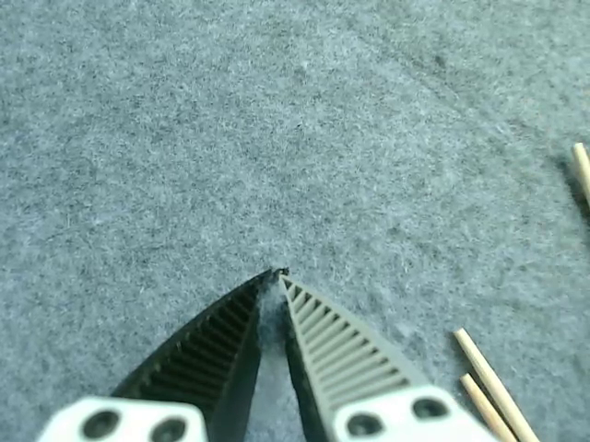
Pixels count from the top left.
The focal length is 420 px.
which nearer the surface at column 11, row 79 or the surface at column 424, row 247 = the surface at column 424, row 247
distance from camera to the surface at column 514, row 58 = 18.4 cm
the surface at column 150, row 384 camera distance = 8.4 cm
